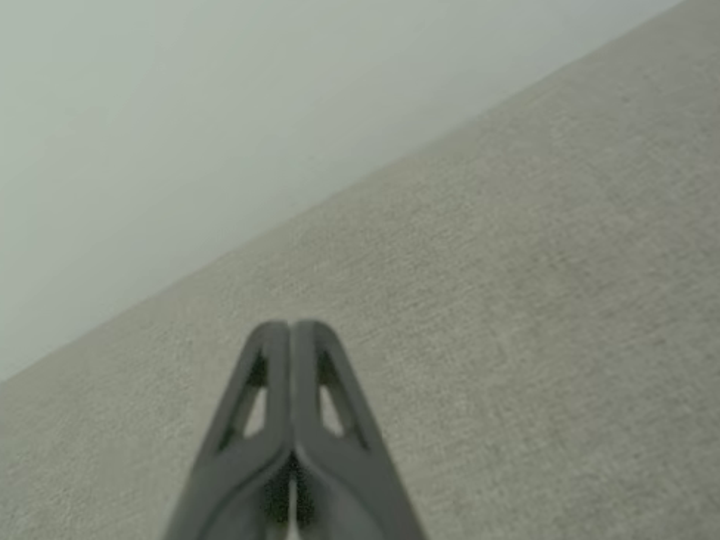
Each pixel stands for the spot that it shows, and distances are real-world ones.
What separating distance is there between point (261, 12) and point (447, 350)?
0.404m

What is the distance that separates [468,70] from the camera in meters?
0.625

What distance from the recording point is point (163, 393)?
0.373 m

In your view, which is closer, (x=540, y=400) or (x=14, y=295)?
(x=540, y=400)

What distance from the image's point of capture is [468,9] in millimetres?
602

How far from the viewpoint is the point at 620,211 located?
0.305m

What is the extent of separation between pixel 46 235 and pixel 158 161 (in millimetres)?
140

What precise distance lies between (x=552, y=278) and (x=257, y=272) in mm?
202

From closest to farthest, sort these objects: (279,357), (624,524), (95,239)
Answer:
(279,357) → (624,524) → (95,239)

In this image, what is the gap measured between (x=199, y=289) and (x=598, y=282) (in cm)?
26.8

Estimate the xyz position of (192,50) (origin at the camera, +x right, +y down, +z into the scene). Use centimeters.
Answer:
(-14.1, -18.4, 59.8)

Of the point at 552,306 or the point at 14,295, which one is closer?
the point at 552,306

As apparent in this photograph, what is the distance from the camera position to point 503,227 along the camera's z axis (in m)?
0.334

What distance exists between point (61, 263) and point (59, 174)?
94 millimetres

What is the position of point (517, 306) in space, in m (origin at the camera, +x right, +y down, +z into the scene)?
(0.060, 0.014, 0.288)

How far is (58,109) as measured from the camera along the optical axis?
2.014 feet

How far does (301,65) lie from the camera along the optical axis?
24.08 inches

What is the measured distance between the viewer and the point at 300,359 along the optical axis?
93 millimetres

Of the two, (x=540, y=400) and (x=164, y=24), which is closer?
(x=540, y=400)

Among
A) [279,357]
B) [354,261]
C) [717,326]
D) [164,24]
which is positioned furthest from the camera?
[164,24]

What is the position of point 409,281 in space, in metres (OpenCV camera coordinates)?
(0.022, 0.005, 0.337)

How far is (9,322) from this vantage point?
721 millimetres

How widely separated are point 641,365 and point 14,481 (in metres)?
0.325
